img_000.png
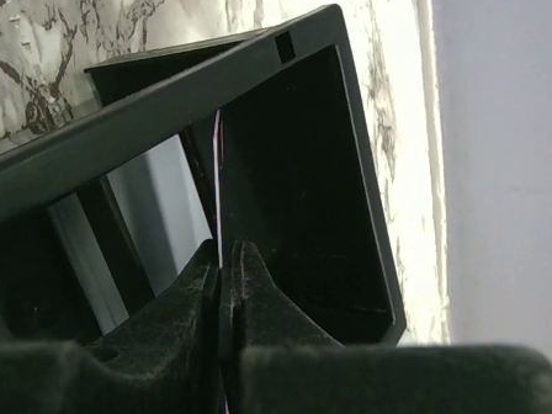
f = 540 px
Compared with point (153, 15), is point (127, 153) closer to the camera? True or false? True
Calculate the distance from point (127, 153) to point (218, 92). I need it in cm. Approx. 2.8 cm
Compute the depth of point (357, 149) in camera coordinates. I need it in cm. Approx. 16.8 cm
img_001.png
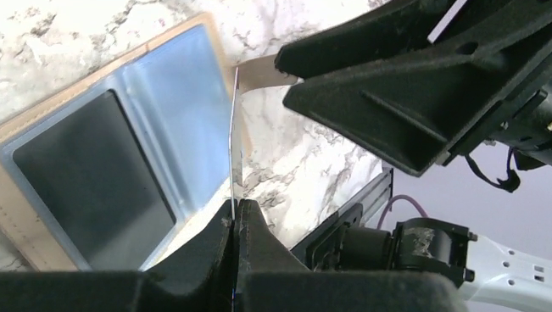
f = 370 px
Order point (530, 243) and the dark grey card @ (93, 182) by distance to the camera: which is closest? The dark grey card @ (93, 182)
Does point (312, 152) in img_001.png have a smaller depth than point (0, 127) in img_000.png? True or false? False
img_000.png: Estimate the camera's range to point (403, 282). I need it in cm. Approx. 39.9 cm
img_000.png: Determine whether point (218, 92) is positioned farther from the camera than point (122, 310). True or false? False
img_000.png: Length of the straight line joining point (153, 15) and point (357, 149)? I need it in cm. Approx. 9.5 cm
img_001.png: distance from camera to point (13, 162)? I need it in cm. Approx. 12.8 cm
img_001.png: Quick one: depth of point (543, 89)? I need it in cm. Approx. 19.4 cm
